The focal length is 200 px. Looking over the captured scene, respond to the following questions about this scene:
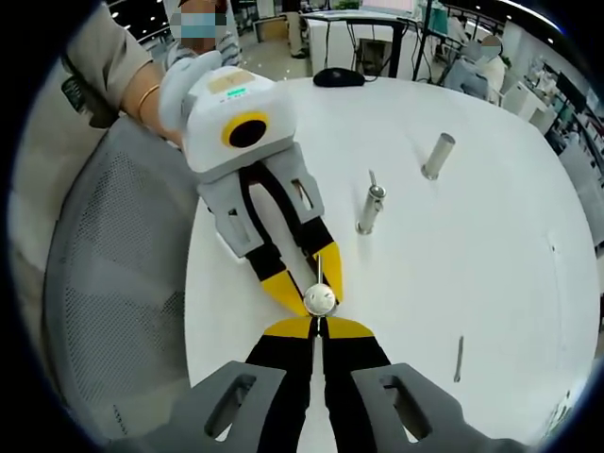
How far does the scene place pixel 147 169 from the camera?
0.178 m

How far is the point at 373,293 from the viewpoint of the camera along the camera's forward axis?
0.172m

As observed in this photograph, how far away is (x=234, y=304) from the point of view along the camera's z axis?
17.5 centimetres

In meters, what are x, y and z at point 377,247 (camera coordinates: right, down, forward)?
(0.064, 0.017, 0.191)

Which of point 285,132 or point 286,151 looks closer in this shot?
point 285,132

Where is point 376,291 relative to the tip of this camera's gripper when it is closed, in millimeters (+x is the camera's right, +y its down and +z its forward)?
(55, -5, 47)

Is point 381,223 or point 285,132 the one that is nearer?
point 285,132

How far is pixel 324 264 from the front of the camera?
14.3cm

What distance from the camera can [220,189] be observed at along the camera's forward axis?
0.416ft

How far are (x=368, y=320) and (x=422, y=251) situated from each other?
8.9 centimetres

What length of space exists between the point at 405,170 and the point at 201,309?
28.9cm

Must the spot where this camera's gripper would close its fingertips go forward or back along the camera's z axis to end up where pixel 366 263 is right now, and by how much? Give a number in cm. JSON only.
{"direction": "forward", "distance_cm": 5.9}

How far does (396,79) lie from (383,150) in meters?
0.313

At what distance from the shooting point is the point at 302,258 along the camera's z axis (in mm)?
191

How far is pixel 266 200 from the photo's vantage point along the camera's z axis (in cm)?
22.3

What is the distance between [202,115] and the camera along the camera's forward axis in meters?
0.068

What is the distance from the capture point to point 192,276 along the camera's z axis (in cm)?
18.9

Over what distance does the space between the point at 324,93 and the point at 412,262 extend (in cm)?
34.2

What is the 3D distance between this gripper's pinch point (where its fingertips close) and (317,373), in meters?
0.066

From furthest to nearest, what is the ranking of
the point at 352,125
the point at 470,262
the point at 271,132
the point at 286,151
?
the point at 352,125 → the point at 470,262 → the point at 286,151 → the point at 271,132

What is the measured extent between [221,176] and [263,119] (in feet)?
0.179

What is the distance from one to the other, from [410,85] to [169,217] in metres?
0.558

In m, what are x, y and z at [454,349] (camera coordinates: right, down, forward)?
(0.143, 0.121, 0.136)

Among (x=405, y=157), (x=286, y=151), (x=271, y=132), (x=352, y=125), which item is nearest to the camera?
(x=271, y=132)

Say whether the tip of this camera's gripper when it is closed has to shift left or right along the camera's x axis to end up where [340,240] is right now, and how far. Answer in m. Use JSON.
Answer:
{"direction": "right", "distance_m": 0.023}

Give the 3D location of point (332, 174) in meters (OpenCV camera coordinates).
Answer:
(0.024, -0.067, 0.233)

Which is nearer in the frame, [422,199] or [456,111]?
[422,199]
